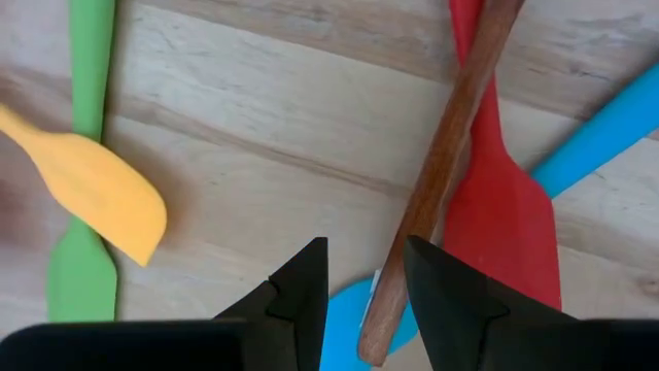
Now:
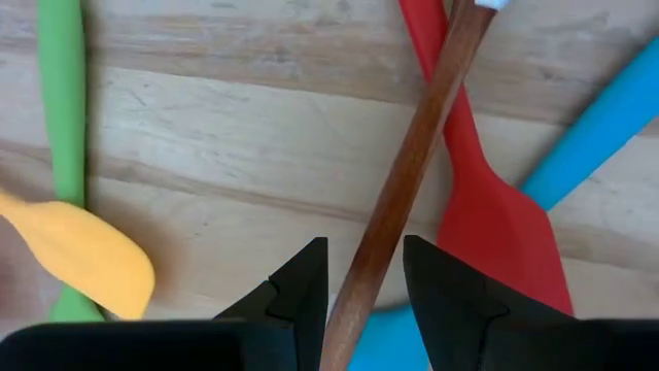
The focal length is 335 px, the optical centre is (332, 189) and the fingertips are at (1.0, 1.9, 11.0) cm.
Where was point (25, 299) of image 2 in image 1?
[31, 228]
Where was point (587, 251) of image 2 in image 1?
[582, 242]
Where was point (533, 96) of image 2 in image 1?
[557, 88]
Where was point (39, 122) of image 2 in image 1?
[62, 52]
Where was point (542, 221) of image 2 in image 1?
[546, 208]
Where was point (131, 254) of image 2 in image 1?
[145, 195]
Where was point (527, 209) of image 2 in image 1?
[535, 196]
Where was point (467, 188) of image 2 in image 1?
[484, 167]
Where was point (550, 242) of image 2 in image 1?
[550, 230]
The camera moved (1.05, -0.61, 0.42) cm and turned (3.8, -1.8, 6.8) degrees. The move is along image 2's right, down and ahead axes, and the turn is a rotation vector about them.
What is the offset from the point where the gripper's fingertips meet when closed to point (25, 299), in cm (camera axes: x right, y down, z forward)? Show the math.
Match in image 1: (31, 228)
Lens distortion: small
Without the rotation = (31, 228) rotated by (-3.8, 1.8, -6.8) degrees = (54, 284)
Shift in x = 54 − 25 = 29 px
Pixels from centre = 54 − 332 = -278 px
Depth = (focal length × move right − pixels from centre × move ahead) ÷ shift = (335 × 1.05 − (-278) × 0.42) ÷ 29 = (351.75 − (-116.76)) ÷ 29 = 468.51 ÷ 29 = 16.2 cm
Right of the camera ≈ -15.0 cm
Down from the camera ≈ 5.4 cm
Offset = (right, down, depth) − fingertips = (-15.0, 5.4, 16.2) − (1.0, 1.9, 11.0) = (-16.0, 3.5, 5.2) cm
Between the fingers? no
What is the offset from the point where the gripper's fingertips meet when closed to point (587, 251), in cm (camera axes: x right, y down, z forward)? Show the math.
Match in image 1: (582, 242)
Lens distortion: small
Without the rotation = (582, 242) rotated by (-3.8, 1.8, -6.8) degrees = (607, 235)
Shift in x = 607 − 587 = 20 px
Pixels from centre = 607 − 332 = 275 px
Depth = (focal length × move right − pixels from centre × move ahead) ÷ shift = (335 × 1.05 − 275 × 0.42) ÷ 20 = (351.75 − 115.5) ÷ 20 = 236.25 ÷ 20 = 11.8 cm
Right of the camera = (x − centre x) × depth ÷ focal length = (587 − 332) × 11.8 ÷ 335 = 9.0 cm
Down from the camera = (y − centre y) × depth ÷ focal length = (251 − 189) × 11.8 ÷ 335 = 2.2 cm
Offset = (right, down, depth) − fingertips = (9.0, 2.2, 11.8) − (1.0, 1.9, 11.0) = (8.0, 0.3, 0.8) cm
Between the fingers? no
